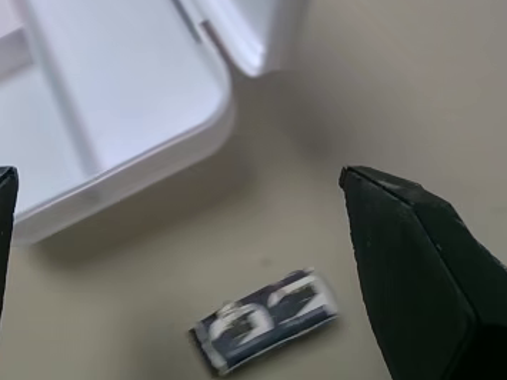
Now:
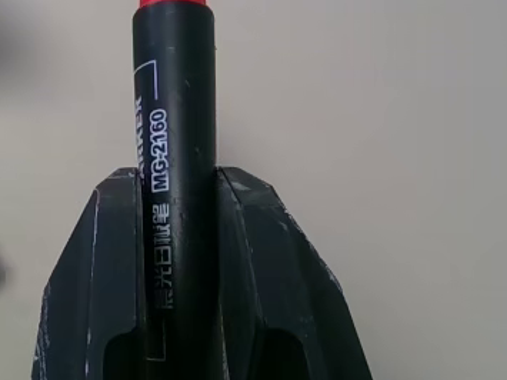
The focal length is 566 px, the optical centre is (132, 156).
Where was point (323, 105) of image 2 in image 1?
out of view
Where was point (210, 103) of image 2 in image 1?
out of view
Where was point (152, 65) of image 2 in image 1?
out of view
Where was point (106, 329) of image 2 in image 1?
on the gripper
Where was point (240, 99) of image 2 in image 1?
out of view
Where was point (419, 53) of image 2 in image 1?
out of view
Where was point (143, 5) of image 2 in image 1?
out of view
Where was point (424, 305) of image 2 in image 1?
out of view
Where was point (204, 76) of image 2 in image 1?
out of view
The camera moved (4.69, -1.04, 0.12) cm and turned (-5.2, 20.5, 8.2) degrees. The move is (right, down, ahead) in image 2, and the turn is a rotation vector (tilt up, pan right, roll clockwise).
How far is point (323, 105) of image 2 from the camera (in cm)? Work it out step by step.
In image 1: out of view, so can't triangulate
Depth by eye ≈ 21.8 cm
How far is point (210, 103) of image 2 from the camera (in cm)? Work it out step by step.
In image 1: out of view, so can't triangulate
Depth by eye ≈ 12.0 cm
